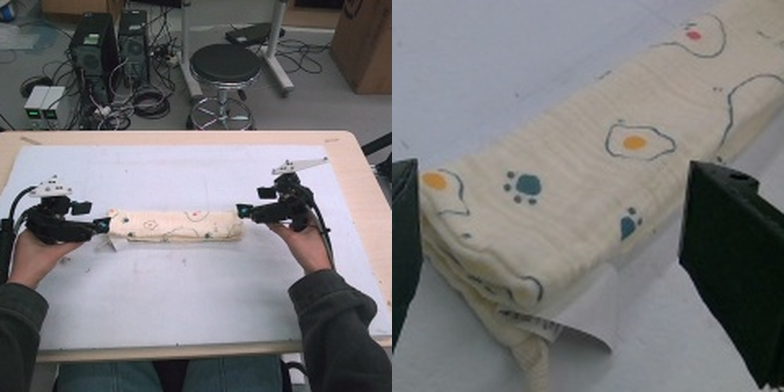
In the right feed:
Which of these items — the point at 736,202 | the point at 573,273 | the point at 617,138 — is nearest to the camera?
the point at 736,202

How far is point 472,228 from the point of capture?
15.7cm

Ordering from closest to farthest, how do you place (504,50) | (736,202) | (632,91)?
1. (736,202)
2. (632,91)
3. (504,50)

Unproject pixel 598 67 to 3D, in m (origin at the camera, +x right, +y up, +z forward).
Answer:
(0.006, 0.074, 0.268)

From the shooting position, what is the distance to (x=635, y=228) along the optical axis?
18.3cm

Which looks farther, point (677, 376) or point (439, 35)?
point (439, 35)

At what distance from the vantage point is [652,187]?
7.58 inches

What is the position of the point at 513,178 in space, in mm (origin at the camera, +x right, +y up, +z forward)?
(-30, 7, 182)

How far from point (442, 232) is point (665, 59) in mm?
156

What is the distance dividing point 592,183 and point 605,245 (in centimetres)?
2.9

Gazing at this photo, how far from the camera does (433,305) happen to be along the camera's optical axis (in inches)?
6.54

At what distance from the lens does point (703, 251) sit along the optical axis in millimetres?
99

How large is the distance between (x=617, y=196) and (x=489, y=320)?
0.218ft

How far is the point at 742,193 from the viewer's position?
9.3cm

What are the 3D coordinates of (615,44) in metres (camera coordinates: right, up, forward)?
(0.016, 0.093, 0.286)

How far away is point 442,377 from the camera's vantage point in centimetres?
15.4

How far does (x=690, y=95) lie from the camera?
239 mm

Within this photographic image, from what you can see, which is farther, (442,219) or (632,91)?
(632,91)

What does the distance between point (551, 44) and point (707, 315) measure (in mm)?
170

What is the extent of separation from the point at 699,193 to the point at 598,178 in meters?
0.089

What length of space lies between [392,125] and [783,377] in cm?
18.6

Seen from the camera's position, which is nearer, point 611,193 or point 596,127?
point 611,193

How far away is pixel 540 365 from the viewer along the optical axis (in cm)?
16.4
